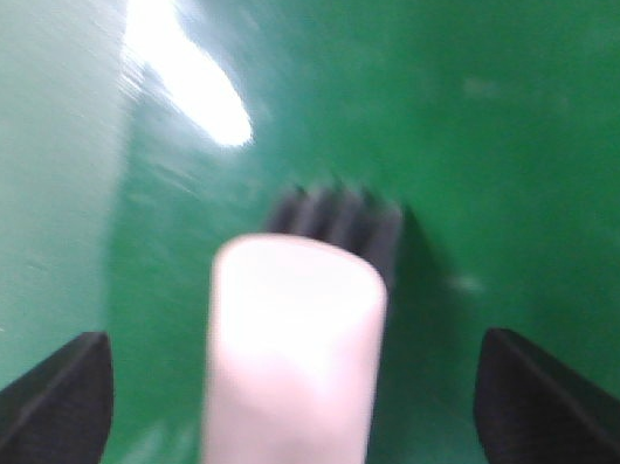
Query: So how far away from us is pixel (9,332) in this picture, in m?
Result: approx. 0.203 m
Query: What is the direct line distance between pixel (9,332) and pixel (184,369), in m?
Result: approx. 0.064 m
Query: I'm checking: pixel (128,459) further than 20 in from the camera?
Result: nope
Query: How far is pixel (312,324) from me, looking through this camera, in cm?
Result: approx. 12.3 cm
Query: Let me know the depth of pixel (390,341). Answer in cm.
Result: approx. 18.6 cm
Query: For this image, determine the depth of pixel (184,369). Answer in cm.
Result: approx. 19.8 cm
